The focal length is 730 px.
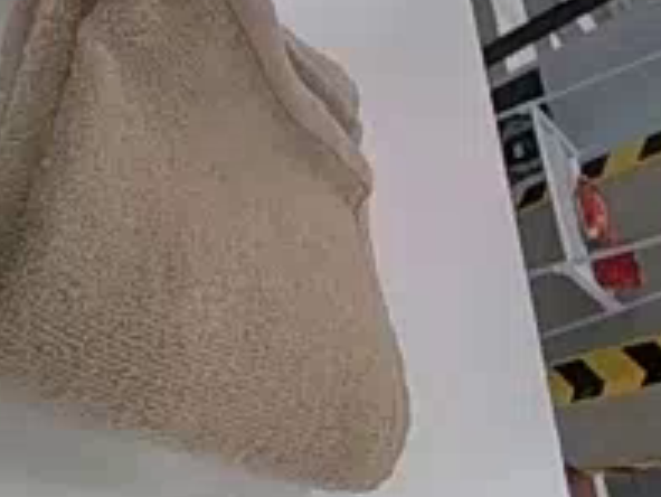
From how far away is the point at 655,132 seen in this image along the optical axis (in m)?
2.344

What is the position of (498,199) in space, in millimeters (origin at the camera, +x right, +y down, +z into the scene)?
(125, -38, 587)

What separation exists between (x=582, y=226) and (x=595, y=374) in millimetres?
419

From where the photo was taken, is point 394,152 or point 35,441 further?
point 394,152

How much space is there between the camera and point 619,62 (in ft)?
8.439

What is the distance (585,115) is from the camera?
2517 millimetres

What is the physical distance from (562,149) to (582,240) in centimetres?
32.2

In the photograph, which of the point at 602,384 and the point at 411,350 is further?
the point at 602,384

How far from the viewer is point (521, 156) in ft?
8.685

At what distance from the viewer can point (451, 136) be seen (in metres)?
0.564

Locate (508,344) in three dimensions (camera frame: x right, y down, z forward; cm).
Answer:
(11.4, 6.3, 50.4)

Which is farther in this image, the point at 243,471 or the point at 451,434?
the point at 451,434

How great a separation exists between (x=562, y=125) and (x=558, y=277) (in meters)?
0.574

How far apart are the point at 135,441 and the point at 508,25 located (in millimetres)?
4478

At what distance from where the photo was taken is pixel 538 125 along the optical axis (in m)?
2.132

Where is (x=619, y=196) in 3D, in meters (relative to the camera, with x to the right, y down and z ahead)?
(0.841, -0.156, 2.325)

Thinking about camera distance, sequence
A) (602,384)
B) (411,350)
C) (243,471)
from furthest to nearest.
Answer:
(602,384)
(411,350)
(243,471)

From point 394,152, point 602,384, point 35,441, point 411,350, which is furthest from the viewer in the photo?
point 602,384

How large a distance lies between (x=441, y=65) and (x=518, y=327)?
22.0 centimetres

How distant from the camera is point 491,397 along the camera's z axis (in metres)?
0.459

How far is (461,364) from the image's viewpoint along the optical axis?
0.445 meters

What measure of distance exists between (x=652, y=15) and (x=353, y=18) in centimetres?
239.0

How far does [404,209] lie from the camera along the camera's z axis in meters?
0.464
